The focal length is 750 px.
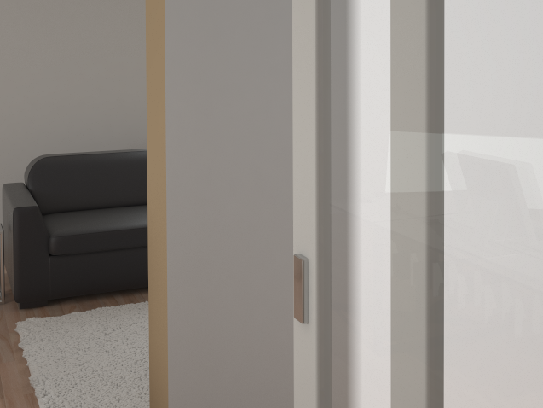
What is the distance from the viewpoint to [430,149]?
1.36 meters

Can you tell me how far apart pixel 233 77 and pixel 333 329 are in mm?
1078

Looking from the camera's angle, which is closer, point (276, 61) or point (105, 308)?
point (276, 61)

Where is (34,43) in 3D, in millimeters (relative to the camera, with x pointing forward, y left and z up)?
(6007, 1951, 1305)

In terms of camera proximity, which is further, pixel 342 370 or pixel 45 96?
pixel 45 96

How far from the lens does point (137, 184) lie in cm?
555

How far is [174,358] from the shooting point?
105 inches

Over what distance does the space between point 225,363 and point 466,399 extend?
1483mm

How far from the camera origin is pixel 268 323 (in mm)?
2780

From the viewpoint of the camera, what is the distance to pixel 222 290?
2.68m

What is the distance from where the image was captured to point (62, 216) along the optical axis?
5201mm

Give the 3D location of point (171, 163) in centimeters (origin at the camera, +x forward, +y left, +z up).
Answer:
(252, 33, 13)

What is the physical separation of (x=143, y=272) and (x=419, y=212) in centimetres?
384

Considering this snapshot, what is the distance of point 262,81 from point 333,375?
1.14m

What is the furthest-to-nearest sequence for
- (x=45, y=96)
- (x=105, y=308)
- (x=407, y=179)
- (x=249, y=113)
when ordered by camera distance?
(x=45, y=96) > (x=105, y=308) > (x=249, y=113) > (x=407, y=179)

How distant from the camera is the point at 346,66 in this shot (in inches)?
63.1

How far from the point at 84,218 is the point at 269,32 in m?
2.94

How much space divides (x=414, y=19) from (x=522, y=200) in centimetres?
40

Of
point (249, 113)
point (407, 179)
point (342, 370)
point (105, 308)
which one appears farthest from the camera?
point (105, 308)

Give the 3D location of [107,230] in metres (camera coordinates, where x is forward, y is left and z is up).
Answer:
(4.89, 1.05, -0.17)

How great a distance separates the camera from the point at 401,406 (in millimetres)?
1548

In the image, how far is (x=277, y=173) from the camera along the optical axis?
2.69 metres

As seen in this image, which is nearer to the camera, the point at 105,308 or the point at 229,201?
the point at 229,201
